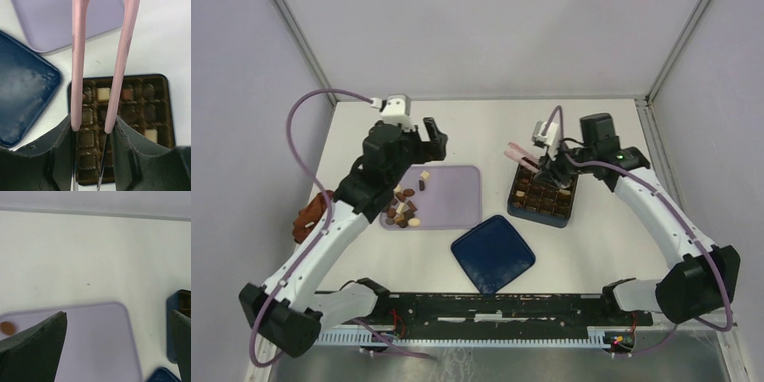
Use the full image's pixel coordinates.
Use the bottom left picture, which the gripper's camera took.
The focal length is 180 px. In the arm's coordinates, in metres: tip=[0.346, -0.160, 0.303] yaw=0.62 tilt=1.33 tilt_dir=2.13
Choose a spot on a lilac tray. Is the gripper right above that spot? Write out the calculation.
Lilac tray: pixel (86, 336)
Going straight down, the gripper lands at: (87, 353)
Offset right in the image ≈ -0.005 m
Offset up in the image ≈ 0.037 m
Image right, in the arm's axes = (cos(yaw), sin(yaw)) = (cos(0.62), sin(0.62)) = (0.814, 0.581)
Image up, in the arm's axes = (-sin(yaw), cos(yaw)) = (-0.581, 0.814)
Move = offset right * image right + offset up * image up = -0.005 * (0.814, 0.581) + 0.037 * (-0.581, 0.814) = (-0.026, 0.027) m
Target = tip + move = (0.346, -0.160) + (-0.026, 0.027) = (0.320, -0.133) m
Distance to move = sqrt((-0.026)^2 + 0.027^2) = 0.037 m
Lined up (within 0.02 m)? 0.037 >= 0.02, so no
